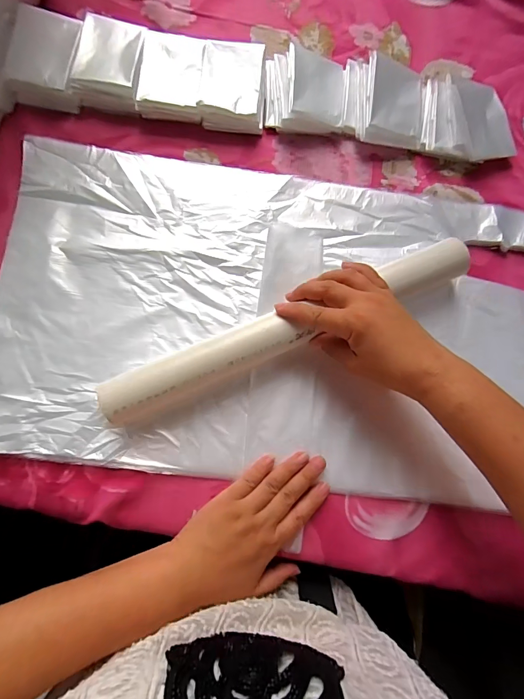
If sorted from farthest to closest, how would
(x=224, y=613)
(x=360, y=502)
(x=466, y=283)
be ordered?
(x=466, y=283)
(x=360, y=502)
(x=224, y=613)

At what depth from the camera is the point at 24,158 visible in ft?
1.211

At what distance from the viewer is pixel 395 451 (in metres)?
0.349

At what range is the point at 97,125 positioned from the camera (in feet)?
1.274

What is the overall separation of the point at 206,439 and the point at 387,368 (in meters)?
0.174

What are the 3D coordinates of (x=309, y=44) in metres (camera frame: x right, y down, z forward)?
(0.055, -0.352, 0.421)

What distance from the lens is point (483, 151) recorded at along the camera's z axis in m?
0.391

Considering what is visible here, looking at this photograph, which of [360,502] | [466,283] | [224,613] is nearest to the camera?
[224,613]

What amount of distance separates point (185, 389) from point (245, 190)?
217 mm

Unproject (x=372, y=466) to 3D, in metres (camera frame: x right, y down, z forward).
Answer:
(0.105, 0.111, 0.345)

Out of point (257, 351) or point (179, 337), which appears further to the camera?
point (179, 337)

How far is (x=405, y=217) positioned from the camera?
387 mm

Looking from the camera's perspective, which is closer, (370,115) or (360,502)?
(360,502)

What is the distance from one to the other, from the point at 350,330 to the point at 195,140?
0.276 metres

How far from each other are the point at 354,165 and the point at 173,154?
197mm

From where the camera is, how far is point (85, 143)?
15.00 inches

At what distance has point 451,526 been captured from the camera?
0.340 m

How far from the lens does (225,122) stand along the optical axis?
1.271ft

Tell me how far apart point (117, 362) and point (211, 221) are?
0.554 feet

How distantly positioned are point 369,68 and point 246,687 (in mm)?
531

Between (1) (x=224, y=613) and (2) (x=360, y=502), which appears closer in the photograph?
(1) (x=224, y=613)

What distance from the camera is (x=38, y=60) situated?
0.365 m

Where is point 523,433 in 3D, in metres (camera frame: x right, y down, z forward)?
(0.183, 0.059, 0.257)
